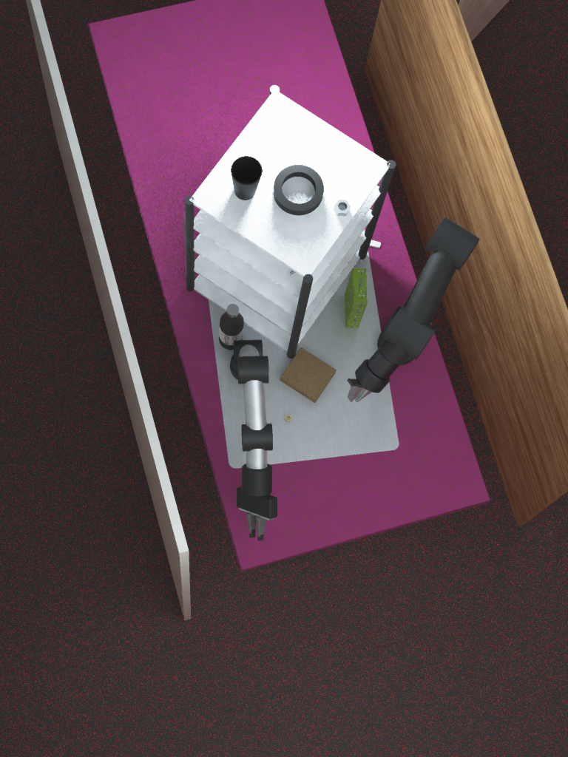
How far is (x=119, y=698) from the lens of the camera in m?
3.883

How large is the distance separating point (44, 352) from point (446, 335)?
1.250 metres

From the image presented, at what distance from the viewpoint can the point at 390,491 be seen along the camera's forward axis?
3.420 meters

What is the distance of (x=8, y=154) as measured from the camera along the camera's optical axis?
4.333m

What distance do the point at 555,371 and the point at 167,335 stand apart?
1310 millimetres

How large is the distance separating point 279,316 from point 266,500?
1.609 feet

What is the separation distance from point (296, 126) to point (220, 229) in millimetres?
293

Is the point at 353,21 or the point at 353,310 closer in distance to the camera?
the point at 353,310

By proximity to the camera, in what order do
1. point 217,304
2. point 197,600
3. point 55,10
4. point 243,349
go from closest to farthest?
point 243,349 < point 217,304 < point 197,600 < point 55,10

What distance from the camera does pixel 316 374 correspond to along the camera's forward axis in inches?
136.33

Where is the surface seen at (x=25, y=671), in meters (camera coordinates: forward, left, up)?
(3.888, 0.741, -0.841)

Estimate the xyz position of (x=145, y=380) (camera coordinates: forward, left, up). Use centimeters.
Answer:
(415.2, 42.5, -0.6)

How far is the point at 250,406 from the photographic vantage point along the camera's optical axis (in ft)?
10.297

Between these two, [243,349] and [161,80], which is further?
[161,80]

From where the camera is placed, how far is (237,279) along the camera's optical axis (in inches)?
133.62

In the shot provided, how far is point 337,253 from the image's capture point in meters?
3.142

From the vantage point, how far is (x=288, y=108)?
121.15 inches
